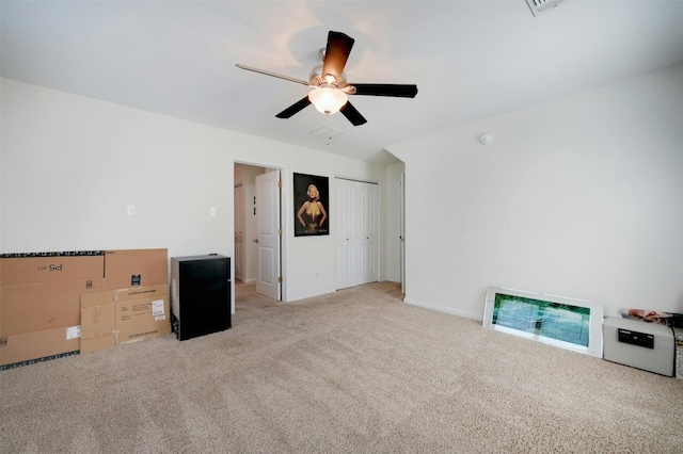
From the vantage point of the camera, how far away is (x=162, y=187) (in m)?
3.12

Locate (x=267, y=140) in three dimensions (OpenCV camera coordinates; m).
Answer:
(-1.15, -1.35, 3.99)

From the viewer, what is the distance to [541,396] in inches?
72.9

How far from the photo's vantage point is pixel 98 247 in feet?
8.98

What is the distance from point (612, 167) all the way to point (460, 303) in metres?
2.20

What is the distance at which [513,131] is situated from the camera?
3.12 meters

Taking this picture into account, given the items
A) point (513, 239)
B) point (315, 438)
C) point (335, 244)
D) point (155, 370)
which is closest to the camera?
point (315, 438)

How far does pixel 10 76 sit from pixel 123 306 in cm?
233

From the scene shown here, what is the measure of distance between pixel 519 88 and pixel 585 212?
146 cm

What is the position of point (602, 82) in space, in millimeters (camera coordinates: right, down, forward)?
(2527, -1400, 2488)

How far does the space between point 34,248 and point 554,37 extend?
187 inches

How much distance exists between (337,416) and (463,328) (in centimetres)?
208

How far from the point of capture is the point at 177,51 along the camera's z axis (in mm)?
1979

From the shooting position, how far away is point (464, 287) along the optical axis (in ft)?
11.6

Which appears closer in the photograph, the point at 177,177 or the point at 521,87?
the point at 521,87

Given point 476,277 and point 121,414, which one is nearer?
point 121,414

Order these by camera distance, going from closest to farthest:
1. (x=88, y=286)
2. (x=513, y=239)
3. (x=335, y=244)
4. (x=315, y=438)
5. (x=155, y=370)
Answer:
(x=315, y=438)
(x=155, y=370)
(x=88, y=286)
(x=513, y=239)
(x=335, y=244)

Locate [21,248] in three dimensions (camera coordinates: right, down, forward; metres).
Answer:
(-2.97, 0.20, 2.39)

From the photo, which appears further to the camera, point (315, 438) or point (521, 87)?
point (521, 87)

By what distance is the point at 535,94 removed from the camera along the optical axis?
2689mm

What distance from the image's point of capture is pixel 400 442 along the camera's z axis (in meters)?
1.45

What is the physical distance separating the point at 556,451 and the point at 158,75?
3.91 metres

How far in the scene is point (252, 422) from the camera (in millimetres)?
1599
